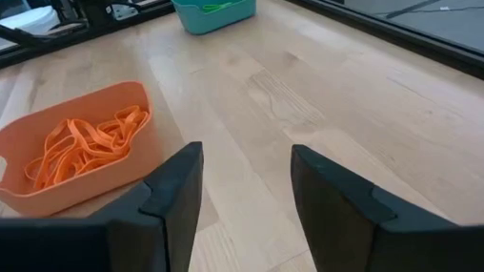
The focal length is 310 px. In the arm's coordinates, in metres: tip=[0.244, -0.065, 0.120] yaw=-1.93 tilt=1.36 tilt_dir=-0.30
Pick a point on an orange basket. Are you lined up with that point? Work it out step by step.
Orange basket: at (16, 144)
Spot straight below the gripper: below the image
Error right in the image ≈ -0.251 m
Error up in the image ≈ 0.161 m
Image right, in the arm's axes = (cos(yaw), sin(yaw)) = (cos(-1.93), sin(-1.93)) = (-0.352, -0.936)
Image up, in the arm's axes = (-sin(yaw), cos(yaw)) = (0.936, -0.352)
Move = error right × image right + error up × image up = -0.251 × (-0.352, -0.936) + 0.161 × (0.936, -0.352) = (0.239, 0.178) m
Target = tip + move = (0.244, -0.065) + (0.239, 0.178) = (0.483, 0.113) m
Length of the move = √(0.239² + 0.178²) = 0.298 m
Lined up (within 0.02 m)? 0.298 ≥ 0.02, so no
